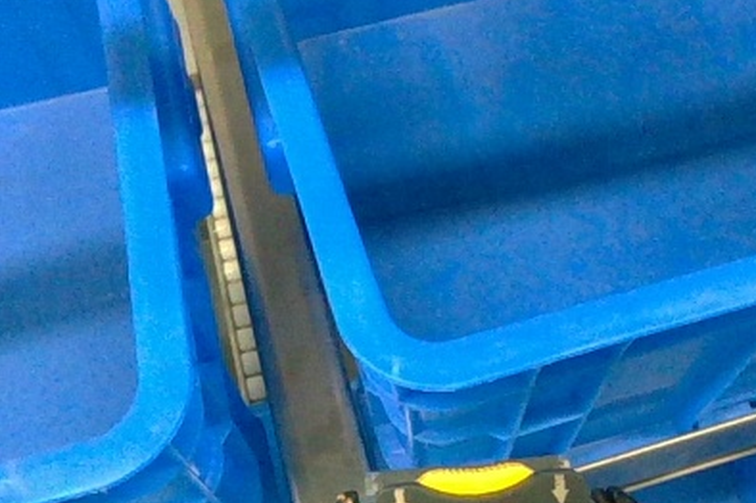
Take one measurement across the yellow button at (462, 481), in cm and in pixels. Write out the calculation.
True span ≈ 1.2 cm
Edge pixels: (423, 485), (528, 476)
Span in the image = √((528 − 423)² + (485 − 476)²) = 105 px
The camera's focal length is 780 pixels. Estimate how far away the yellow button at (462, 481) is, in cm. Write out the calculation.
Depth = focal length × true span ÷ span in the image = 780 × 1.2 ÷ 105 = 8.9 cm
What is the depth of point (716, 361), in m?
0.282
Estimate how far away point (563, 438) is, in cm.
30.9
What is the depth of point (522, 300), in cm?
40.7
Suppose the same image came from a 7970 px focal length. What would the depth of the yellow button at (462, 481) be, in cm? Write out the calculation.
Depth = focal length × true span ÷ span in the image = 7970 × 1.2 ÷ 105 = 91.1 cm
